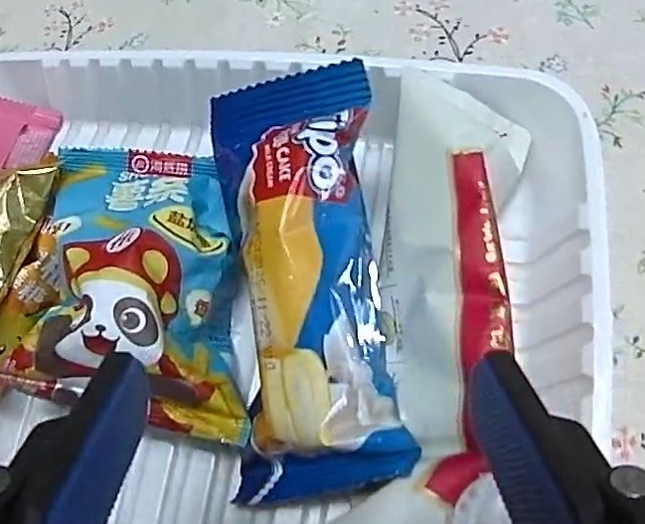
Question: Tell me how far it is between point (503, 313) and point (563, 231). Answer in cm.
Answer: Roughly 4.6 centimetres.

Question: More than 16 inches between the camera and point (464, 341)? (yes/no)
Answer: No.

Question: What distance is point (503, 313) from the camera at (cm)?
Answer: Roughly 16.4 centimetres.

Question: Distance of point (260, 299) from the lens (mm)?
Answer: Roughly 168 millimetres.

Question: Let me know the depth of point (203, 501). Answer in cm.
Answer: Roughly 18.1 centimetres.

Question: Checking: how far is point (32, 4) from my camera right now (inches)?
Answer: Roughly 12.3 inches.

